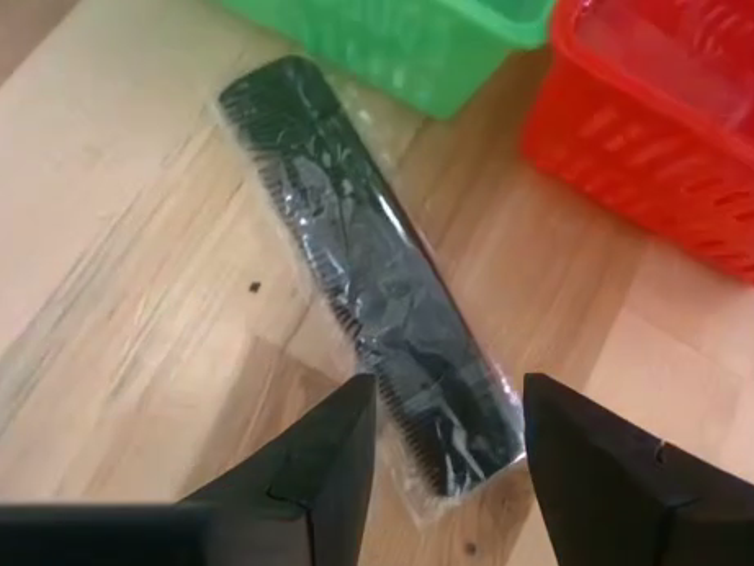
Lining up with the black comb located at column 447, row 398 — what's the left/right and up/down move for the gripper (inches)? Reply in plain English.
Approximately 0.0 in left and 0.6 in down.
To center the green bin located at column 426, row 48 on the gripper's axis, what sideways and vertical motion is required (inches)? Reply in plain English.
Just 0.3 in left and 2.7 in up.
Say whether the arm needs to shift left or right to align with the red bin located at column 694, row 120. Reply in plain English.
That's right.
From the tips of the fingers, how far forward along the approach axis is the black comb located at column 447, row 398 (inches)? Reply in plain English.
0.9 in along the approach axis.
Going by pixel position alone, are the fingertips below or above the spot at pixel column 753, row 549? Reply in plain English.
The fingertips appear above the spot at pixel column 753, row 549 in the picture.
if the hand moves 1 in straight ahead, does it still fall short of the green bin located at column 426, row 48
yes
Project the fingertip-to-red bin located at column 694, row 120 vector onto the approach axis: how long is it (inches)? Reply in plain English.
0.4 in more.
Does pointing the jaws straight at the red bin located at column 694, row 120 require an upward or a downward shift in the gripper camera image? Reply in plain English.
Up, in the camera frame.
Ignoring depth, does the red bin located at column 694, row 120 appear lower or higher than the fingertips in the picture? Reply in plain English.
The red bin located at column 694, row 120 is higher in the picture.
